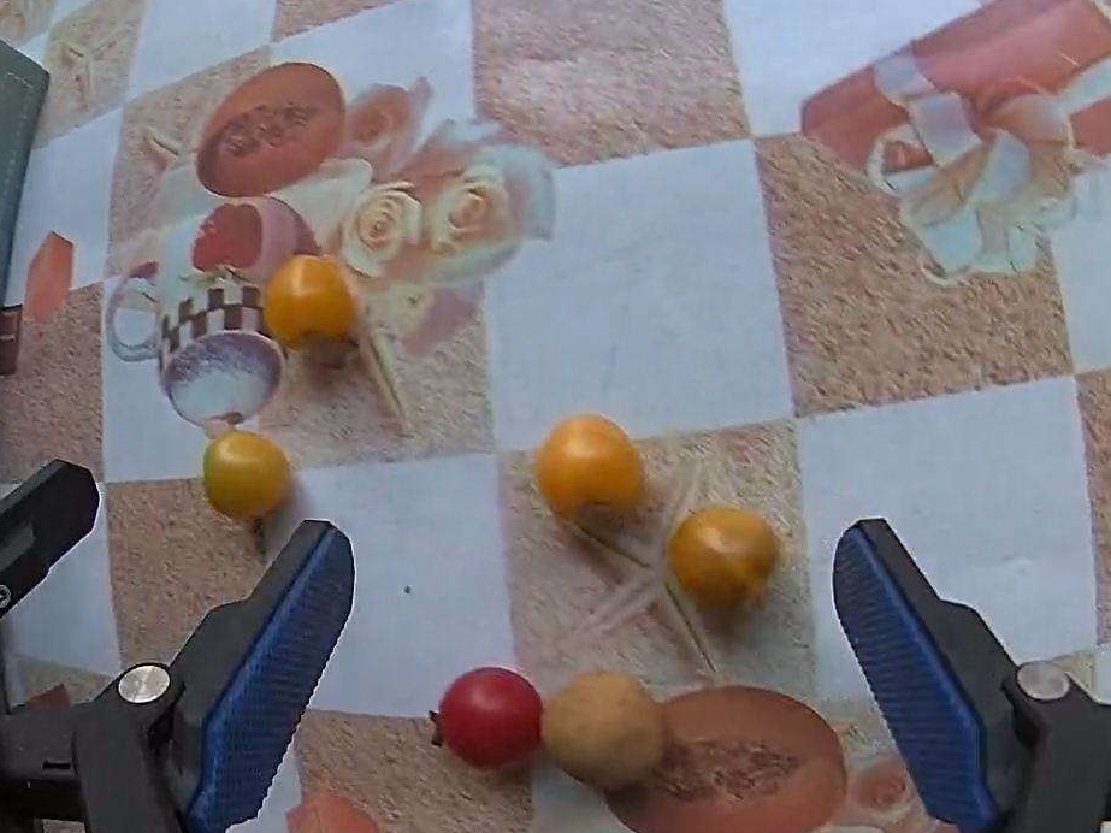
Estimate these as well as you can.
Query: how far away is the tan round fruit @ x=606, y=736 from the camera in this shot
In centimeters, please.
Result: 13 centimeters
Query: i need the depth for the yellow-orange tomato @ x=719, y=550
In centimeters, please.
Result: 13 centimeters
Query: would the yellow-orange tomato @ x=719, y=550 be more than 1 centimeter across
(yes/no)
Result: yes
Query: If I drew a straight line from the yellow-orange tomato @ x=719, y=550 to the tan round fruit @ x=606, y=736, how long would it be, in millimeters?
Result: 43 millimeters
